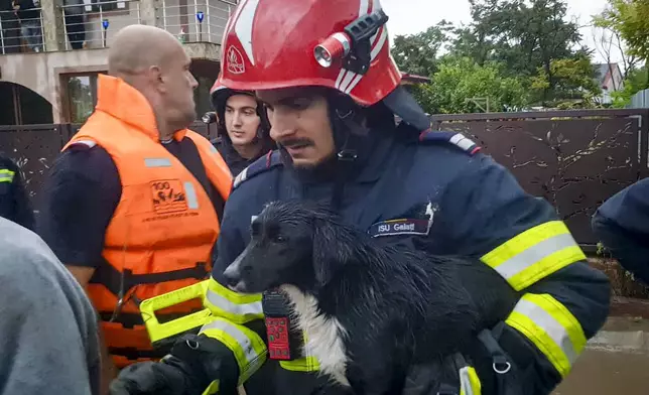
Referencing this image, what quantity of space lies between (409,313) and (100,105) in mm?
1853

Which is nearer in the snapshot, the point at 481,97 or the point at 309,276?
the point at 309,276

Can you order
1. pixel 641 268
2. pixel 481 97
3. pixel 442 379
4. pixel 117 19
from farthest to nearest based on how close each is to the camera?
pixel 481 97 > pixel 117 19 > pixel 641 268 > pixel 442 379

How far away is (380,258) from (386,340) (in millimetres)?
186

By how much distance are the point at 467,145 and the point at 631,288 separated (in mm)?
5988

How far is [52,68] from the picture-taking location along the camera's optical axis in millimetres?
15859

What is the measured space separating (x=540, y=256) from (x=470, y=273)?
17cm

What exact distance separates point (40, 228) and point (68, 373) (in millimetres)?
1614

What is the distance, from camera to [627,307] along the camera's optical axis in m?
6.68

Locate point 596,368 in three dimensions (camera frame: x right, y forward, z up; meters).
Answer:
(2.35, 5.57, -1.48)

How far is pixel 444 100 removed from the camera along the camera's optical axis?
24.2m

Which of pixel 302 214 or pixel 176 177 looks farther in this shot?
pixel 176 177

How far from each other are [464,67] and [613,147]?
885 inches

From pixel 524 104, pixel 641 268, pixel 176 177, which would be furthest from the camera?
pixel 524 104

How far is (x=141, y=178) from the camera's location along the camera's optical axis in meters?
2.59

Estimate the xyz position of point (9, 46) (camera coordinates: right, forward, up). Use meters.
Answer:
(-8.18, 16.73, 3.91)

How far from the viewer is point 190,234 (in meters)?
2.70

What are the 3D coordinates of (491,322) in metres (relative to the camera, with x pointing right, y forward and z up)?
(0.40, 1.55, -0.30)

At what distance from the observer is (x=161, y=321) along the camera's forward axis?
2453 millimetres

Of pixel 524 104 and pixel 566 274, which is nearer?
pixel 566 274

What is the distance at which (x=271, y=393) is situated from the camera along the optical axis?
1.80m

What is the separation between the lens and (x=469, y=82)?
24078mm

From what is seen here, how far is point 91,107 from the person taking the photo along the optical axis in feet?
54.6
